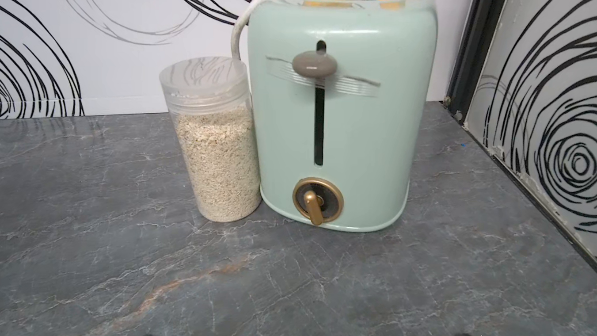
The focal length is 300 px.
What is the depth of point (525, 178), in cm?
37.7
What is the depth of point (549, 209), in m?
0.342
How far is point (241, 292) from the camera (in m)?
0.221
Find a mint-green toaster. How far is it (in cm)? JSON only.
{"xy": [339, 57], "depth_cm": 16.7}
